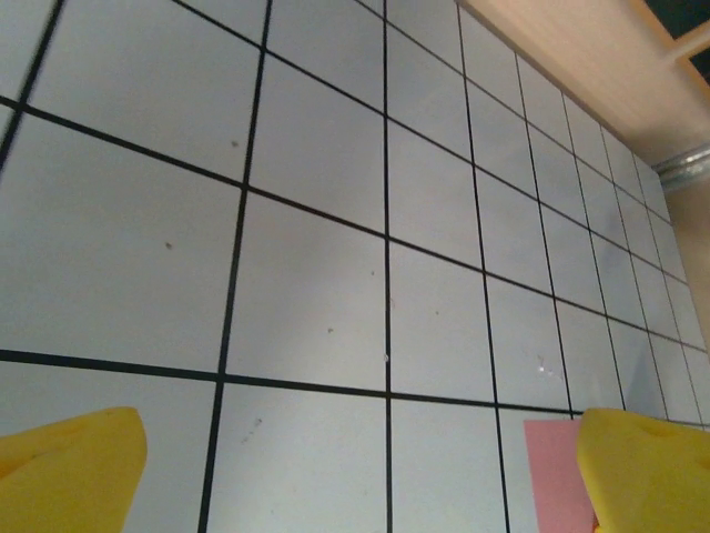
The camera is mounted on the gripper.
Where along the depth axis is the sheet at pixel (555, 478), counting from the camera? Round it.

Approximately 32 cm.

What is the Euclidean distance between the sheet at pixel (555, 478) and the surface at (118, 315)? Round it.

It's about 32 cm.

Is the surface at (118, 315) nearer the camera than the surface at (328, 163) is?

Yes

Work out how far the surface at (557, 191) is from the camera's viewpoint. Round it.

Depth: 47 cm.

